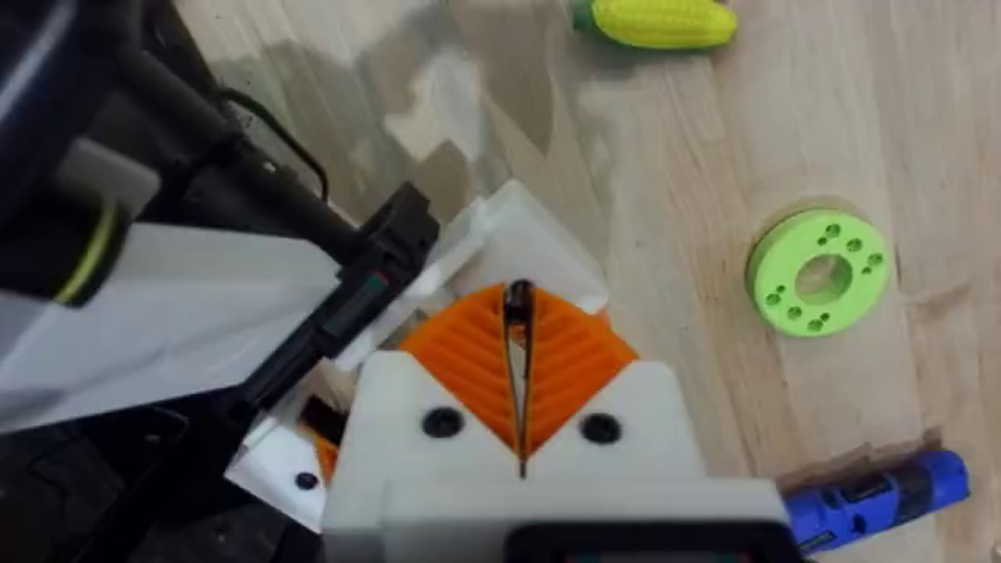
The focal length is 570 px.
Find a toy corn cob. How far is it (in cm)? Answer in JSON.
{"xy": [676, 33], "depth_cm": 31.7}
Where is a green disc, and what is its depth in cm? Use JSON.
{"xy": [818, 266], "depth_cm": 39.6}
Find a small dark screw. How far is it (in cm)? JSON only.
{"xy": [599, 427], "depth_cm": 14.8}
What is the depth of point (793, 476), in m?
0.468
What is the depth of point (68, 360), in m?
0.129
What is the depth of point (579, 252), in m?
0.209
